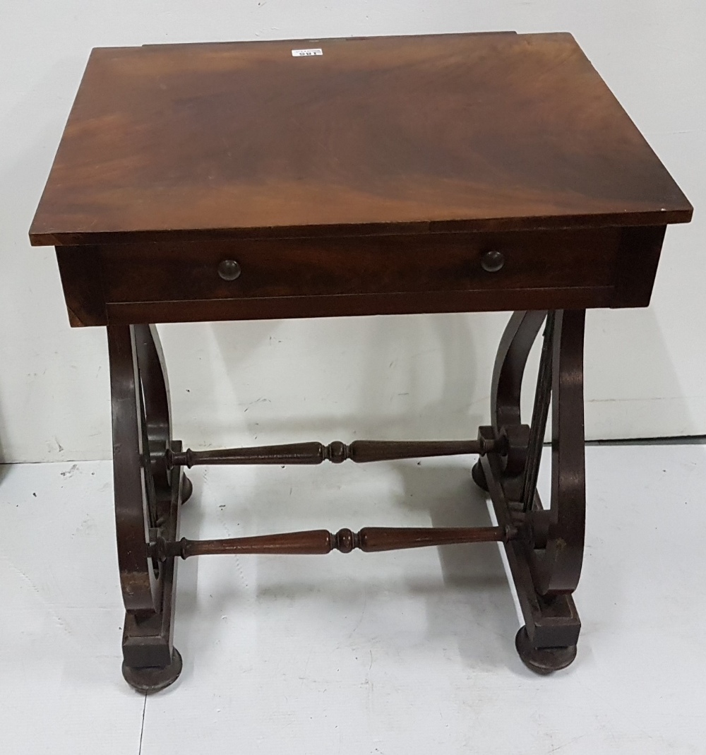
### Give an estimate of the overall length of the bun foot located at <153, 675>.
approx. 6cm

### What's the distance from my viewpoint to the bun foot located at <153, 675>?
approx. 163cm

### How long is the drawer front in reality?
approx. 48cm

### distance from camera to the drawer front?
approx. 133cm

